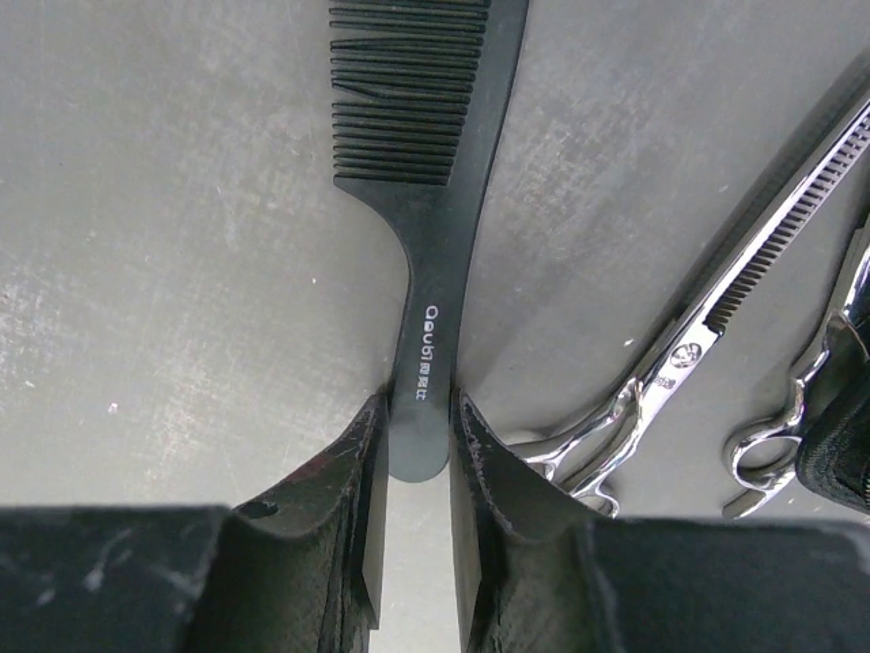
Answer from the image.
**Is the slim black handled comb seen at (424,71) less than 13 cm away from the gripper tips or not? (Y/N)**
Y.

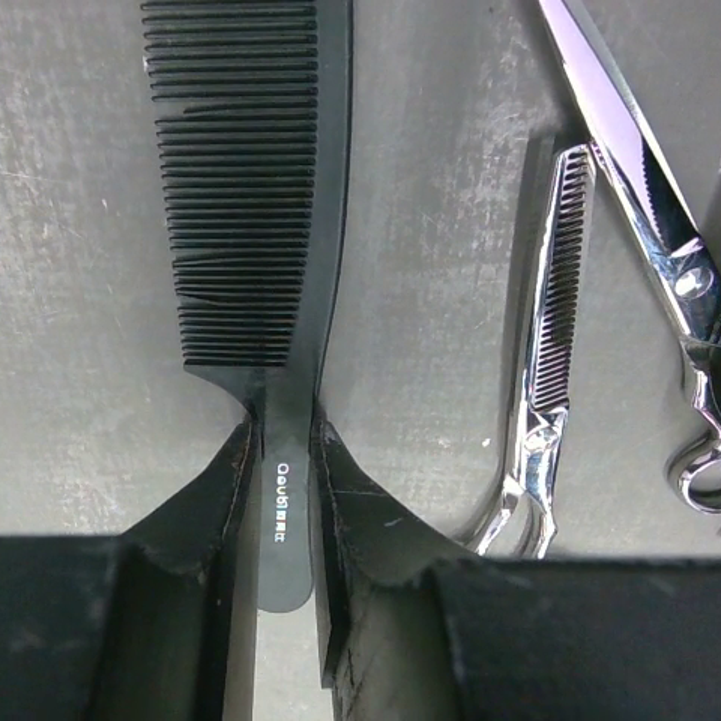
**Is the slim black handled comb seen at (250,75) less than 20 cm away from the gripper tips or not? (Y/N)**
Y.

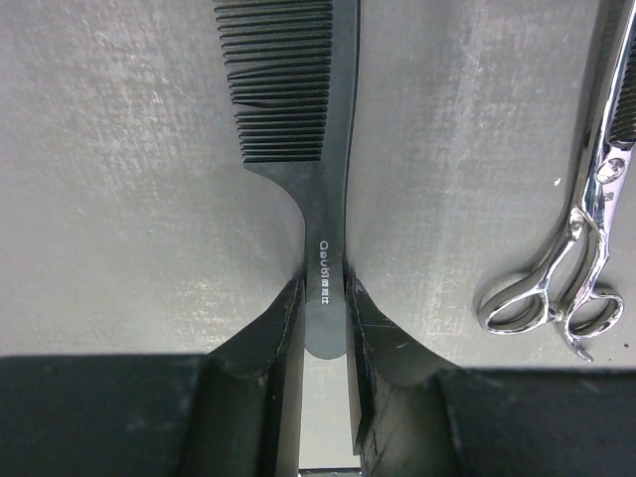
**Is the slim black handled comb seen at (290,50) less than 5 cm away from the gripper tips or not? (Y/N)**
N.

